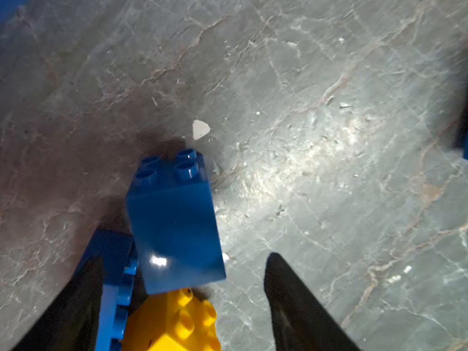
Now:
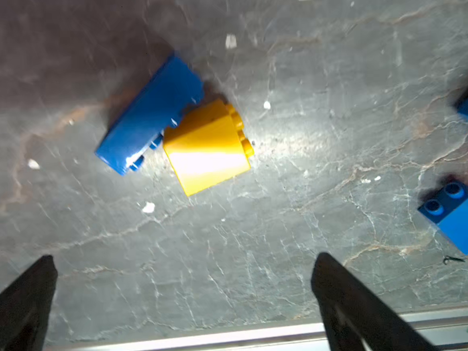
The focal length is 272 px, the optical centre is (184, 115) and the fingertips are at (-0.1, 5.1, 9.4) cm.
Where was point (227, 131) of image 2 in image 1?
out of view
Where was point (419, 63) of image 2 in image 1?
[377, 127]
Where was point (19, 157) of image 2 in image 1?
out of view
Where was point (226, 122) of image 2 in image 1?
[165, 346]
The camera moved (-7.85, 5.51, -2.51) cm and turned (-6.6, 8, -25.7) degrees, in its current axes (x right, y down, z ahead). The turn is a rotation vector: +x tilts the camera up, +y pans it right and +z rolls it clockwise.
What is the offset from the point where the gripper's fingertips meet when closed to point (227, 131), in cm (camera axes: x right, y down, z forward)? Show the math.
In image 1: out of view, so can't triangulate
Estimated depth ~ 13.9 cm
Right of the camera = (x - centre x) * depth / focal length = (227 - 184) * 13.9 / 272 = 2.2 cm
Down from the camera = (y - centre y) * depth / focal length = (131 - 115) * 13.9 / 272 = 0.8 cm
From the fingertips = (right, down, depth) - fingertips = (2.2, 0.8, 13.9) - (-0.1, 5.1, 9.4) = (2.3, -4.3, 4.5) cm
Between the fingers? no
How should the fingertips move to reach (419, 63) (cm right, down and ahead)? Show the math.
In image 1: (377, 127)
Lens distortion: small
Corrected for the turn = (377, 127) rotated by (6.6, -8, 25.7) degrees = (309, 164)
Disparity in x = 309 - 419 = -110 px
Pixels from centre = 309 - 184 = 125 px
Depth = (focal length * move right - pixels from centre * move ahead) / disparity = (272 * (-7.85) - 125 * (-2.51)) / (-110) = (-2135.2 - (-313.75)) / (-110) = -1821.45 / (-110) = 16.6 cm
Right of the camera ~ 14.4 cm
Down from the camera ~ -3.0 cm
From the fingertips = (right, down, depth) - fingertips = (14.4, -3.0, 16.6) - (-0.1, 5.1, 9.4) = (14.5, -8.1, 7.2) cm
Between the fingers? no
